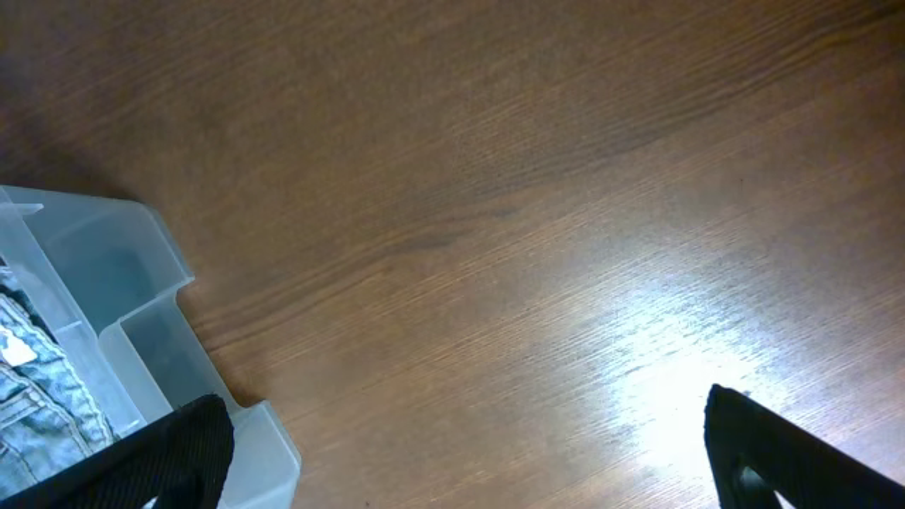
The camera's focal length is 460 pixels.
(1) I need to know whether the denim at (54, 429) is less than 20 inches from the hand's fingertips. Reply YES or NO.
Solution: YES.
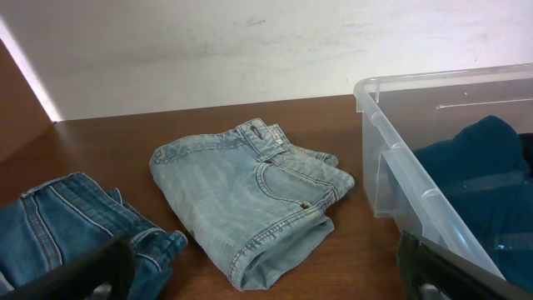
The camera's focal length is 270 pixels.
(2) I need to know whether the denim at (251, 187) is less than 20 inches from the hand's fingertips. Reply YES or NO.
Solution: YES.
